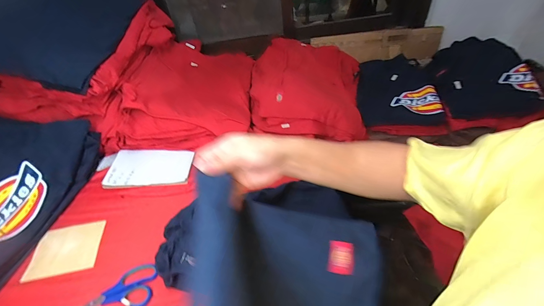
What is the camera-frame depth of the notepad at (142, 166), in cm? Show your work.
Opposite edges: (108, 169), (190, 169)
True span across the view ≈ 21.5 cm
Apparent span = 190 - 108 = 82 px
Focal length ≈ 260 px
Distance = focal length × true span / apparent span = 260 × 21.5 / 82 = 68.2 cm
